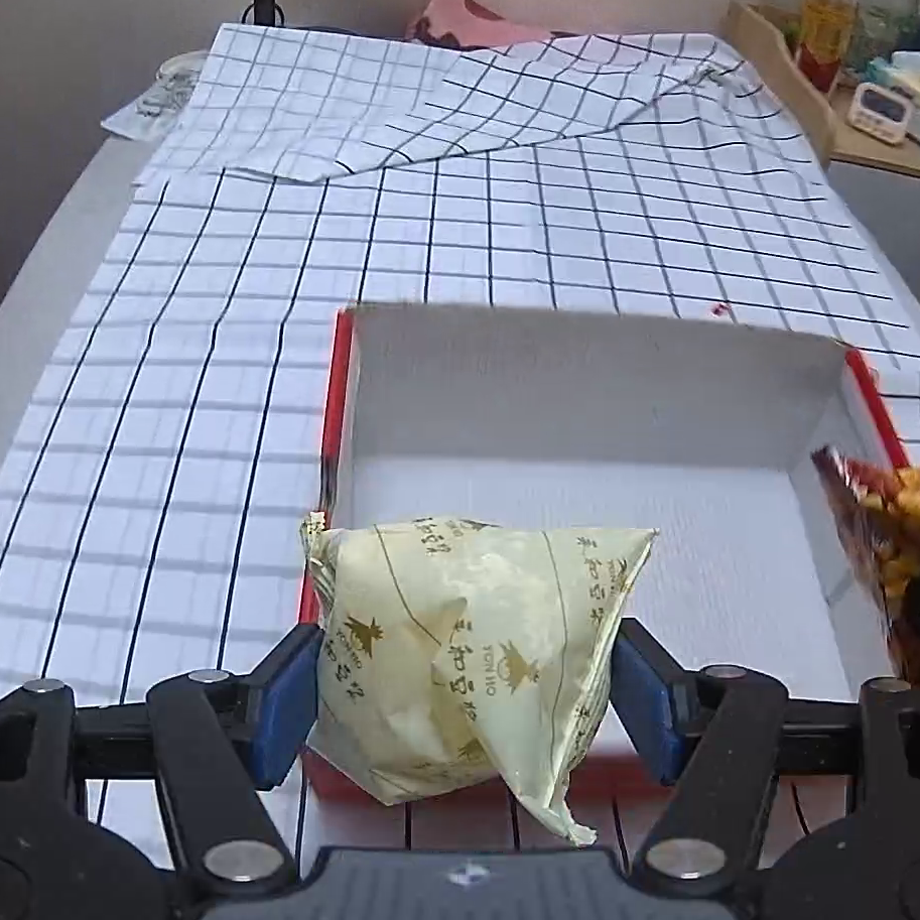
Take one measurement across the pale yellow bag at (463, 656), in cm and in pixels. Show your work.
Real span ≈ 5.2 cm
Edges: (326, 629), (608, 686)
Span in pixels = √((608 − 326)² + (686 − 629)²) = 288 px
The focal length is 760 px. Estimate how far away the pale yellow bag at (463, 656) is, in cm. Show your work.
Distance = focal length × real span ÷ span in pixels = 760 × 5.2 ÷ 288 = 13.7 cm
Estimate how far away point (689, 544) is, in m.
0.414
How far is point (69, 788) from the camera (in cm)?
7.1
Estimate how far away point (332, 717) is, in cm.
13.8
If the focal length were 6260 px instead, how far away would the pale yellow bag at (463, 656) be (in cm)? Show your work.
Distance = focal length × real span ÷ span in pixels = 6260 × 5.2 ÷ 288 = 113.0 cm
